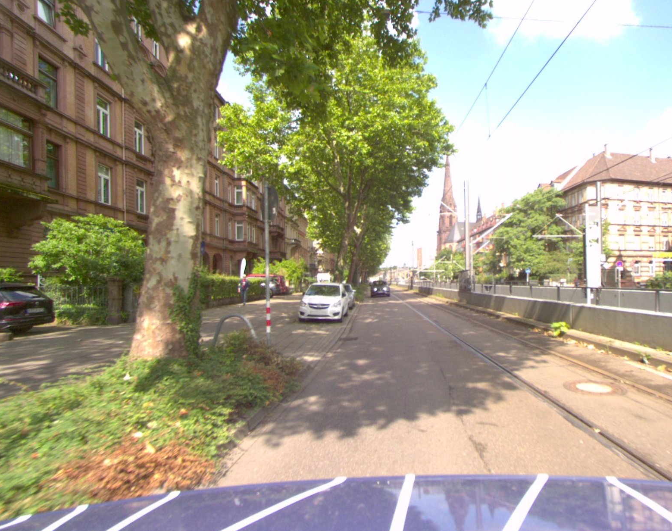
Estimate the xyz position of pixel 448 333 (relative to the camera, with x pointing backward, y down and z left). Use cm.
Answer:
(-1197, 216, -369)

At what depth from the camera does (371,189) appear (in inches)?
1184

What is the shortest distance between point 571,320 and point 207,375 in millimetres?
8554

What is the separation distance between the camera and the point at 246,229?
43831 millimetres

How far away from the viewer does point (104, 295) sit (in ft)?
55.3

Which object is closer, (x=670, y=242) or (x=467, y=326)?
(x=467, y=326)

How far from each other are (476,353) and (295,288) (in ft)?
120

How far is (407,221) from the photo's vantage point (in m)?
43.5

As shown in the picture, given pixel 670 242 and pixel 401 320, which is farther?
pixel 670 242

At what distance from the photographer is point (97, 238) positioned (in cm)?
1639

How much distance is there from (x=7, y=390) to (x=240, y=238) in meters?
39.5

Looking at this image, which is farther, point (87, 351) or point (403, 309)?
point (403, 309)

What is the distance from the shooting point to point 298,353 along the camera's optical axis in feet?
31.3

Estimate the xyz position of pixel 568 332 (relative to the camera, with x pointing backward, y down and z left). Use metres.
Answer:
(-9.34, 1.77, -6.20)

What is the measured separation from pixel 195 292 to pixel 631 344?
784cm

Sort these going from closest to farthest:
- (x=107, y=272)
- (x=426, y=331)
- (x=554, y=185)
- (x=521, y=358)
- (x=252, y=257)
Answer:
(x=521, y=358), (x=426, y=331), (x=107, y=272), (x=252, y=257), (x=554, y=185)

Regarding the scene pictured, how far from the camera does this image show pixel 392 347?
9716 millimetres

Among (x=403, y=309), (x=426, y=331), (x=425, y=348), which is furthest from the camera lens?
(x=403, y=309)

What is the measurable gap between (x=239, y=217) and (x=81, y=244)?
2793 cm

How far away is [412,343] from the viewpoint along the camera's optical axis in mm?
10604

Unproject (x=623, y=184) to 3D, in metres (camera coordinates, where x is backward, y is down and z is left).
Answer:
(-50.66, -11.99, -42.07)

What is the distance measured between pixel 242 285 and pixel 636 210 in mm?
57172

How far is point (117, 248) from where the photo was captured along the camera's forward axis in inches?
662
